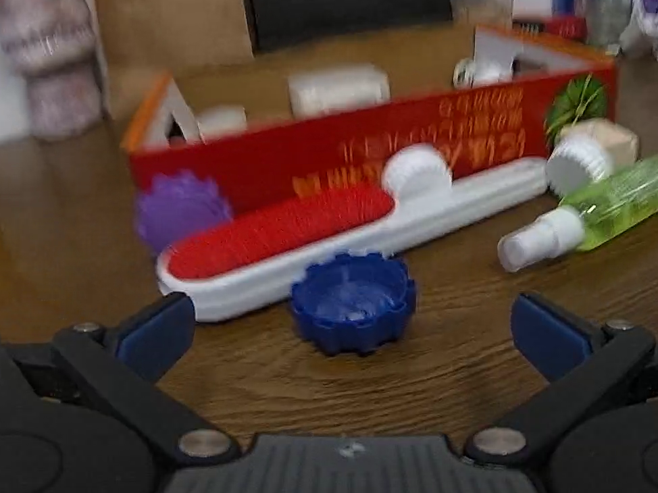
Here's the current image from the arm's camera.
If this photo were mirrored by mistake, on which side of the white cap near column 557, row 231 would the blue cap near column 350, row 304 appear, left or right?
Right

Looking at this photo, which side of the blue cap near column 350, row 304 holds the white cap near column 557, row 231, left or right?
Right

Suppose you stand behind the camera facing the same way. Which shoulder, left or right, is the red box near column 482, row 127 farther from?
Left

